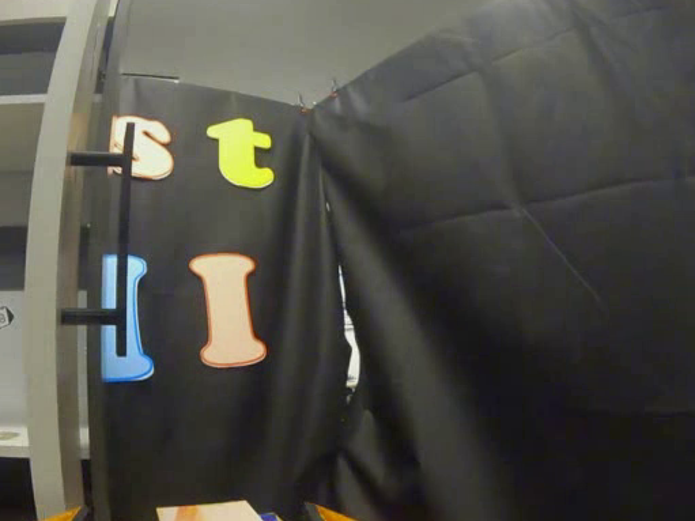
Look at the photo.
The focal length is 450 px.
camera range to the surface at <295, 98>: 135.0 centimeters
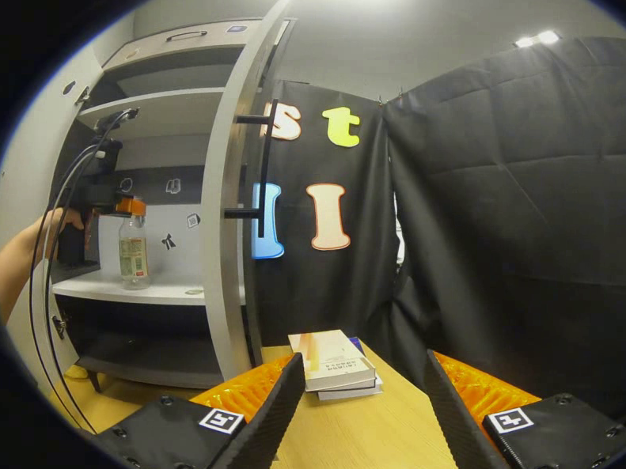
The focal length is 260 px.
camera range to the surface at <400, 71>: 108.9 centimeters
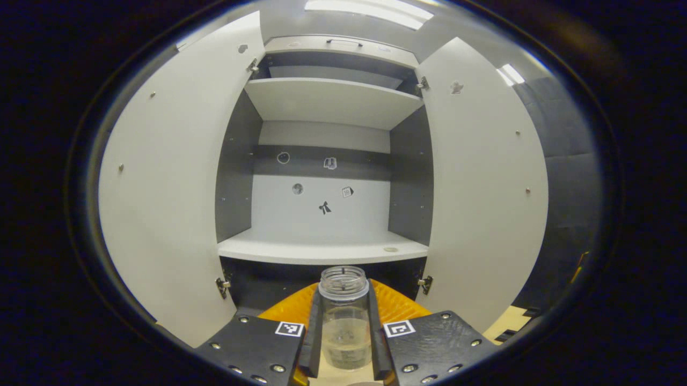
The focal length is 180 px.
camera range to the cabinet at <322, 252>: 35.5 centimeters
